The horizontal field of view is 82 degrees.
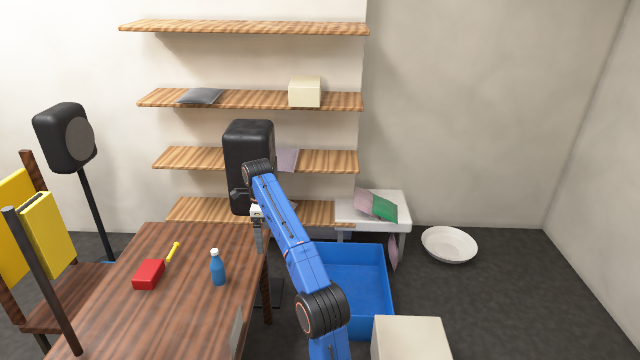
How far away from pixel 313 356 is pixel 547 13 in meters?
2.51

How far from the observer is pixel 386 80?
2600 mm

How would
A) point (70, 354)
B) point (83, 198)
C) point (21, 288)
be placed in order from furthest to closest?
point (83, 198) > point (21, 288) > point (70, 354)

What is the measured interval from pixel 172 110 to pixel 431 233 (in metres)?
2.19

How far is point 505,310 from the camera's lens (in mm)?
2425

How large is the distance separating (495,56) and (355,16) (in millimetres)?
1028

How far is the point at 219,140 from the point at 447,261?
1.88 metres

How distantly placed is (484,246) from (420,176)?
0.76m

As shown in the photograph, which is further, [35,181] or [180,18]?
[180,18]

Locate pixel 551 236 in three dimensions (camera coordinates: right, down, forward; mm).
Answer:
(1908, 466, 3055)

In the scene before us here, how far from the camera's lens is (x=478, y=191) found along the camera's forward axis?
302.5cm

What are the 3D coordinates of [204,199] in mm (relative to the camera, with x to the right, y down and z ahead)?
(-884, 149, 2837)

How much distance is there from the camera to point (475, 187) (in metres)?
3.01

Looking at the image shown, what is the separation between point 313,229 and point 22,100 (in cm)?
223.3

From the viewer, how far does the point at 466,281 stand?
8.678ft

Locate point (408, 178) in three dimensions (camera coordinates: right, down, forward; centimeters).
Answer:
(71.3, -1.2, 298.6)

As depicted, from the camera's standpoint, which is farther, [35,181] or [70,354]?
[35,181]

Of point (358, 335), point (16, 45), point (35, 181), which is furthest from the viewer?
point (16, 45)

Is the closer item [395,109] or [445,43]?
[445,43]

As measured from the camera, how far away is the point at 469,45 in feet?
8.09

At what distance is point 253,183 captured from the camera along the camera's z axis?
117.5cm

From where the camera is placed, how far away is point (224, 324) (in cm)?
144.9

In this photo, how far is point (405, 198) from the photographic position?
3.08 m
